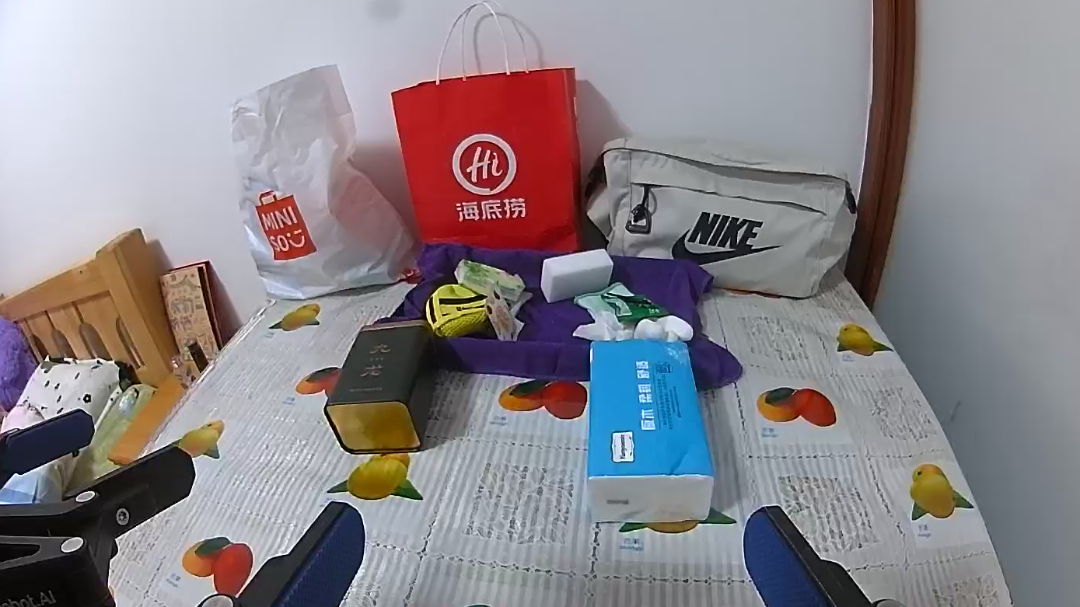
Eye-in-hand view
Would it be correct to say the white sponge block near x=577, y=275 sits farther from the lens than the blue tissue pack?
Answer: yes
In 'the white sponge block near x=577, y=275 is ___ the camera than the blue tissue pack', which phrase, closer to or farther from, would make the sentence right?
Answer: farther from
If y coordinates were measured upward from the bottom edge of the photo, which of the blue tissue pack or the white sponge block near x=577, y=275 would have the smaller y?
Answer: the blue tissue pack
